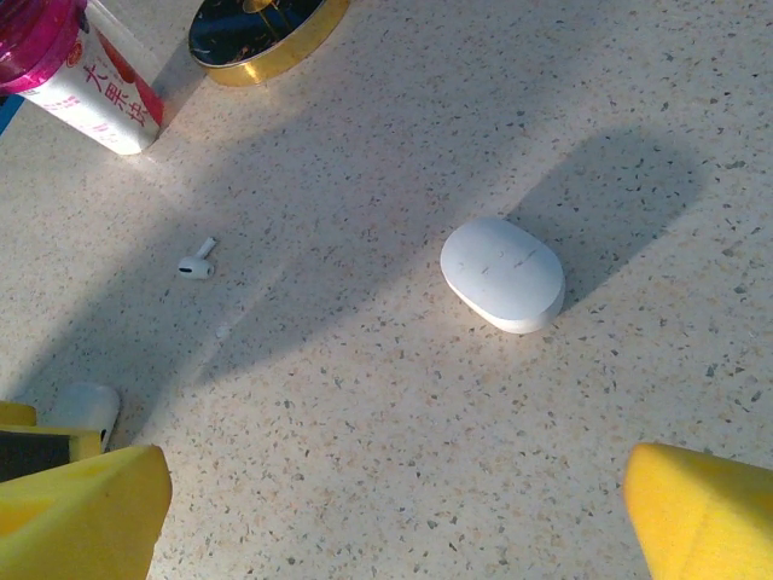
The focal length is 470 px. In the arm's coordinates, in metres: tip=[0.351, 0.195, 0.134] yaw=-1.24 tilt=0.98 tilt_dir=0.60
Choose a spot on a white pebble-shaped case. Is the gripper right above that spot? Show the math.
White pebble-shaped case: pixel (504, 274)
Spot straight below the gripper: (503, 504)
Offset right in the picture ≈ 0.016 m
Offset up in the picture ≈ 0.089 m
Picture right, in the arm's axes = (cos(yaw), sin(yaw)) = (cos(-1.24), sin(-1.24)) = (0.325, -0.946)
Picture up, in the arm's axes = (-sin(yaw), cos(yaw)) = (0.946, 0.325)
Move = offset right × picture right + offset up × picture up = 0.016 × (0.325, -0.946) + 0.089 × (0.946, 0.325) = (0.089, 0.014) m
Target = tip + move = (0.351, 0.195) + (0.089, 0.014) = (0.440, 0.209) m
Length of the move = √(0.089² + 0.014²) = 0.090 m
Lined up (within 0.02 m)? 0.090 ≥ 0.02, so no
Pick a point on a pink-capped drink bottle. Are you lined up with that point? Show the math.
Pink-capped drink bottle: pixel (104, 79)
Spot straight below the gripper: (503, 504)
Offset right in the picture ≈ -0.256 m
Offset up in the picture ≈ 0.298 m
Picture right, in the arm's axes = (cos(yaw), sin(yaw)) = (cos(-1.24), sin(-1.24)) = (0.325, -0.946)
Picture up, in the arm's axes = (-sin(yaw), cos(yaw)) = (0.946, 0.325)
Move = offset right × picture right + offset up × picture up = -0.256 × (0.325, -0.946) + 0.298 × (0.946, 0.325) = (0.199, 0.339) m
Target = tip + move = (0.351, 0.195) + (0.199, 0.339) = (0.550, 0.534) m
Length of the move = √(0.199² + 0.339²) = 0.393 m
Lined up (within 0.02 m)? 0.393 ≥ 0.02, so no
